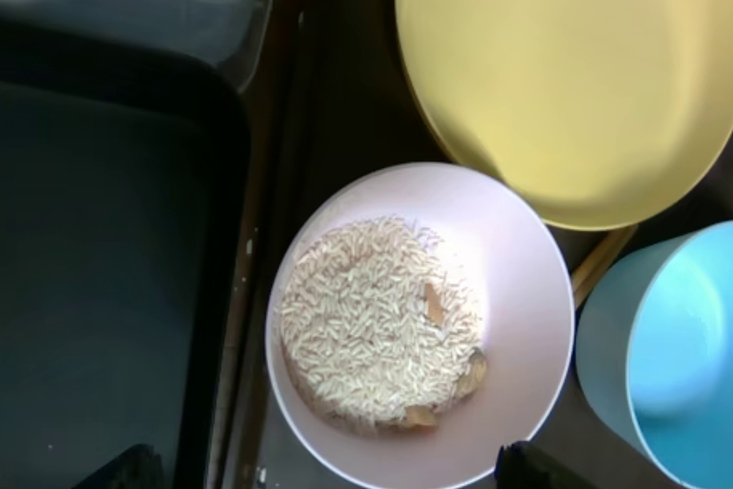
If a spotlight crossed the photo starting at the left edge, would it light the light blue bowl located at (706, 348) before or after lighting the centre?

After

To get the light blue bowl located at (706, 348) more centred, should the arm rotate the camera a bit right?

Yes

